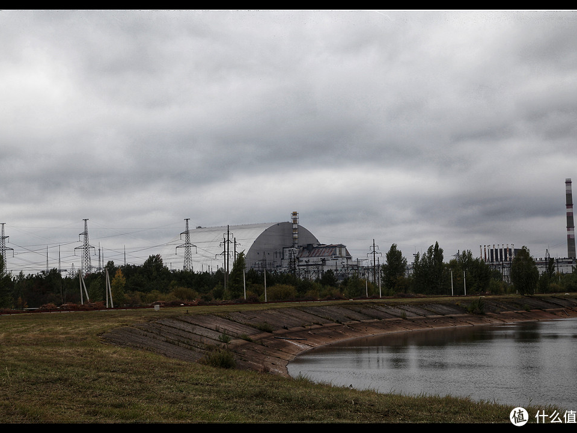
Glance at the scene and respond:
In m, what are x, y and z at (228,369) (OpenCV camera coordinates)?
(-1.99, 5.03, 19.06)

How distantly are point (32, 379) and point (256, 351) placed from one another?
64.2 feet

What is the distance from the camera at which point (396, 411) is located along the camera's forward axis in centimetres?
1161

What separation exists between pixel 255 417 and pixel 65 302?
211 feet

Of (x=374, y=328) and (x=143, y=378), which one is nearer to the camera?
(x=143, y=378)

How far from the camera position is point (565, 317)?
7470 centimetres

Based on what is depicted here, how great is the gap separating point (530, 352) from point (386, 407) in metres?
27.4

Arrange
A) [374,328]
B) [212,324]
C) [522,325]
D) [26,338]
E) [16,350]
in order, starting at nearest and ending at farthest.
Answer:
[16,350] → [26,338] → [212,324] → [374,328] → [522,325]

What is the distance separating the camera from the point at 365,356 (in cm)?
3495

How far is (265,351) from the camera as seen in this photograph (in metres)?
33.5

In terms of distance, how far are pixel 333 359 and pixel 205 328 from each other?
25.6 ft

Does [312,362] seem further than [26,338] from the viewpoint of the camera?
Yes

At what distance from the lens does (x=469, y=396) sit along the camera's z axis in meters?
18.4

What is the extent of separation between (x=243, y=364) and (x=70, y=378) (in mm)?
12431

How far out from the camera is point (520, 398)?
68.3 ft

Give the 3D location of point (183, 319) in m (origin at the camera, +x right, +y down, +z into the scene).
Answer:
(-6.49, 6.35, 35.67)

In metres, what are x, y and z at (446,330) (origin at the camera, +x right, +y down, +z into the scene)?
(14.92, 10.77, 54.84)

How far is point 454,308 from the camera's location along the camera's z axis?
6685 cm

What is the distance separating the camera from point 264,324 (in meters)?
40.5

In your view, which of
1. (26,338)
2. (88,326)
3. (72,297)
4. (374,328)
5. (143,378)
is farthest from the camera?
(72,297)

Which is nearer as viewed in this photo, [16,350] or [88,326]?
[16,350]

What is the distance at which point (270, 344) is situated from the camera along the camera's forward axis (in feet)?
119

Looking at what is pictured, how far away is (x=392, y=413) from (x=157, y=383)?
5932 millimetres
